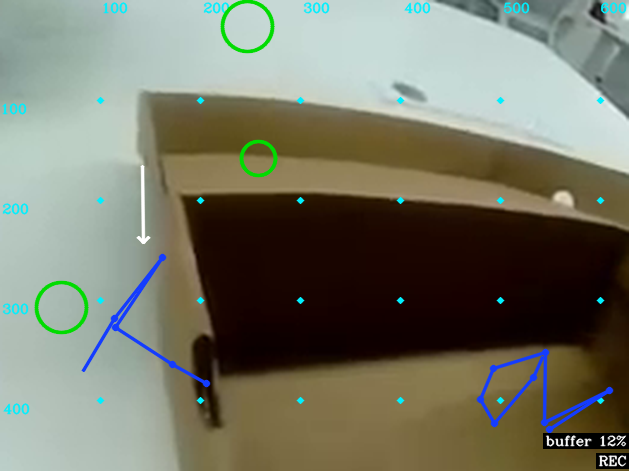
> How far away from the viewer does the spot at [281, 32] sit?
0.597 m
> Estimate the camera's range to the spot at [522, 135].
0.581 m
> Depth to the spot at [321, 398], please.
0.230 m
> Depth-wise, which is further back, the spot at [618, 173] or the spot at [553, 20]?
The spot at [553, 20]
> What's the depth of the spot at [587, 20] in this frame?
3.283 m
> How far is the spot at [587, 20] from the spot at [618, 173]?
3.923 m
